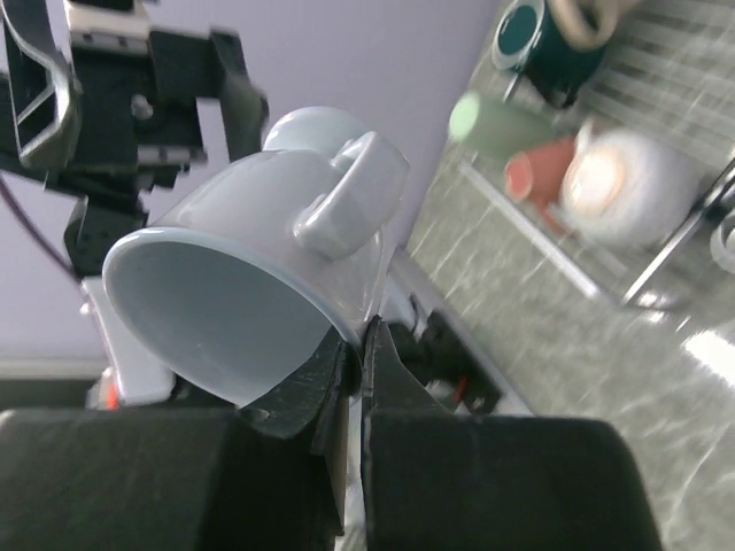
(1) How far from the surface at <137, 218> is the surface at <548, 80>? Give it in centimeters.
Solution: 43.0
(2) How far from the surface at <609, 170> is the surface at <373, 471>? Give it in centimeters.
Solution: 38.3
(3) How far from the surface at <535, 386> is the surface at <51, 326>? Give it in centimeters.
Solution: 76.6
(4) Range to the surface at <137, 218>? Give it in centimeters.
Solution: 38.3
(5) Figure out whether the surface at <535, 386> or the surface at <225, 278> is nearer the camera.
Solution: surface at <225, 278>
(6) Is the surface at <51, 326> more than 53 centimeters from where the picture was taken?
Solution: yes
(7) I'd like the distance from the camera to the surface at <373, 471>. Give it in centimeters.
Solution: 3.1
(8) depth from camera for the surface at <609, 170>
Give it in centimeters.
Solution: 35.3
